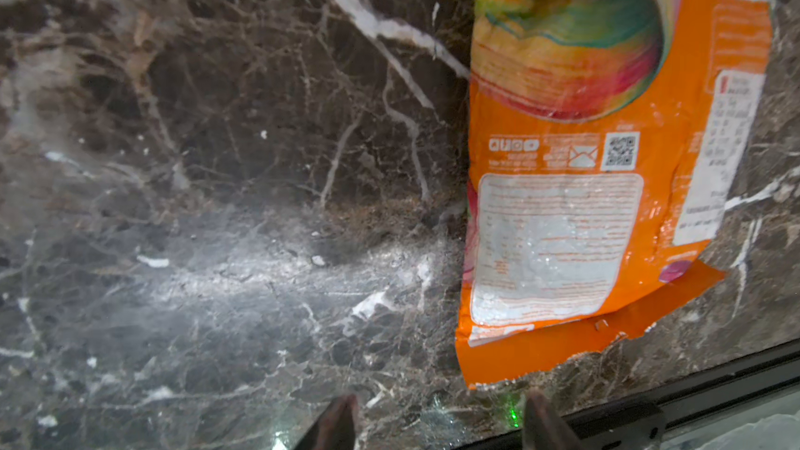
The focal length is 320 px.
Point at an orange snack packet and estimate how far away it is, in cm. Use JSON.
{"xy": [622, 43], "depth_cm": 9.7}
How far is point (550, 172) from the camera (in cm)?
10.9
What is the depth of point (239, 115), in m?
0.11
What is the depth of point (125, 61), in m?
0.10
